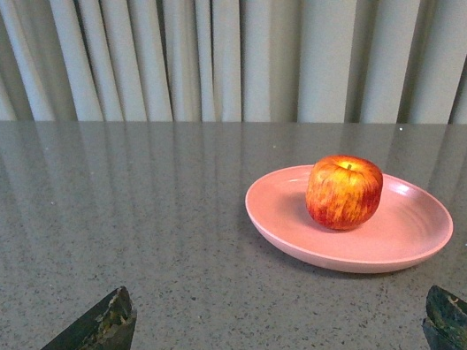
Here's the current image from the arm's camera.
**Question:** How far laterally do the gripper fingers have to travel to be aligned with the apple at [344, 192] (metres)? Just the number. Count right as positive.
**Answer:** +0.082

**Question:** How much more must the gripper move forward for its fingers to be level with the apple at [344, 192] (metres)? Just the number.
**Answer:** 0.199

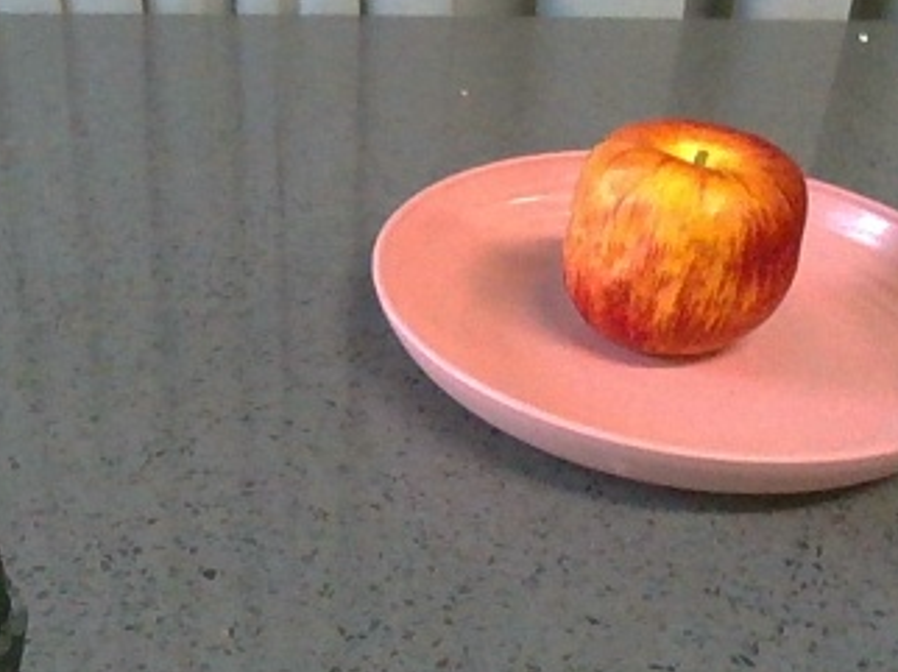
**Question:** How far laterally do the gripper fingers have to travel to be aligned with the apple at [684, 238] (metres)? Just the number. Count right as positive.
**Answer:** +0.082

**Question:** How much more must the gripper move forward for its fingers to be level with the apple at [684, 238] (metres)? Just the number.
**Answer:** 0.199

